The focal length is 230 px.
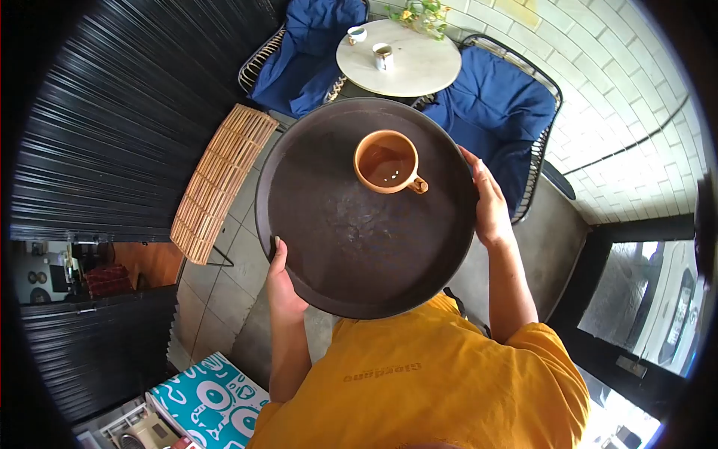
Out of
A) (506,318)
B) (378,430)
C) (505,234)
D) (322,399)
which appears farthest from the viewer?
(506,318)

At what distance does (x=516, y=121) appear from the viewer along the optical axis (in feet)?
2.693

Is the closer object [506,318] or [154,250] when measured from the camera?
[506,318]

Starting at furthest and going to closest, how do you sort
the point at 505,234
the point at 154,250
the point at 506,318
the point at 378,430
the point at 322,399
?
the point at 154,250
the point at 506,318
the point at 505,234
the point at 322,399
the point at 378,430

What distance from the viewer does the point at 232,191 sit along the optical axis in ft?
3.781

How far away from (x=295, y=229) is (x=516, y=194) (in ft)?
3.211

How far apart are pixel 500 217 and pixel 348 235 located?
226 millimetres

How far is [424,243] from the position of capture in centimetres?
34.0

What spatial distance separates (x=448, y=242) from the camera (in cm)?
33.3

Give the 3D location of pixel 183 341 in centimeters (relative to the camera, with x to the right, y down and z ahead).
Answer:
(-169.9, 104.5, 150.8)

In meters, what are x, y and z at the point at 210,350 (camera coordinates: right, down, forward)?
(-1.326, 1.036, 1.481)

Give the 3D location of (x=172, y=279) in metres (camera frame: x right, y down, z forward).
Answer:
(-1.782, 0.452, 1.577)

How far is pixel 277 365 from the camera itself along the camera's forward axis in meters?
0.329

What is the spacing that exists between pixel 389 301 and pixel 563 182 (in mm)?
1653

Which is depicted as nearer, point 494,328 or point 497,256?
point 497,256

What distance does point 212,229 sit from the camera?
1.146 meters

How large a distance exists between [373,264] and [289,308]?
0.152 meters

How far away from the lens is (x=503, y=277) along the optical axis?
299mm

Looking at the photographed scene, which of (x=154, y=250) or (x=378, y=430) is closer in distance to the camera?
(x=378, y=430)

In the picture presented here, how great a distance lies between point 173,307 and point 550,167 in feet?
11.096

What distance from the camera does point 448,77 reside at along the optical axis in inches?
28.01

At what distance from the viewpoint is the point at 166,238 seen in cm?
122.8

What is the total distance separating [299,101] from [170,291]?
206.3 cm
